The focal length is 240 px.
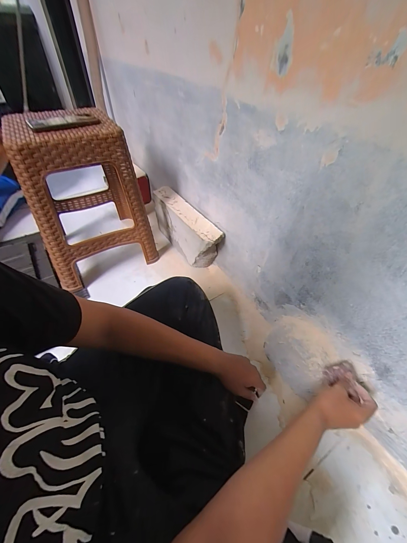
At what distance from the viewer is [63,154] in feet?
2.00

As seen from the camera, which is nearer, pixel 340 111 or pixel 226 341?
pixel 340 111

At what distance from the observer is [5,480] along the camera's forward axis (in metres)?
0.21

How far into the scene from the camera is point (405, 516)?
46.9cm

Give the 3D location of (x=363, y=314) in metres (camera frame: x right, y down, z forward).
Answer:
(0.311, 0.083, 0.462)

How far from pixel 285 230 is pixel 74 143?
578 mm

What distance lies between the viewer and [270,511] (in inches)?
11.88

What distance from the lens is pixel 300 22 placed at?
353mm

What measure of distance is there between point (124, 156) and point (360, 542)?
102.4 cm

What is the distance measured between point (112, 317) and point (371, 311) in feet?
1.58

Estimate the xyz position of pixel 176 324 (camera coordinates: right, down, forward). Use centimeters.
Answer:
(-6.3, 12.1, 54.5)

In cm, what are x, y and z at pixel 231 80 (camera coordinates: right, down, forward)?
(6.5, -43.7, 54.2)

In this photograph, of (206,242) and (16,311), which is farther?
(206,242)

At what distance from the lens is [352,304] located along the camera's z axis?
47.3cm

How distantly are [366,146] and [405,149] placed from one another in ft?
0.17

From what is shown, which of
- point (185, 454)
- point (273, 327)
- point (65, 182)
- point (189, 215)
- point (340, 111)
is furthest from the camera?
point (65, 182)

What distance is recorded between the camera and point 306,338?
574mm

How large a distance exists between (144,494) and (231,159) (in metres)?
0.71

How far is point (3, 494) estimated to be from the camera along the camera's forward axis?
20.2 centimetres

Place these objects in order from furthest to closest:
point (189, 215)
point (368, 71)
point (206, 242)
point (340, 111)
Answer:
point (189, 215) > point (206, 242) > point (340, 111) > point (368, 71)

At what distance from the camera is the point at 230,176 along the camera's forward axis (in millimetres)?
650

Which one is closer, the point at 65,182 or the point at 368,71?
the point at 368,71

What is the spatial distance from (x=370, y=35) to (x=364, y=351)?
516 mm
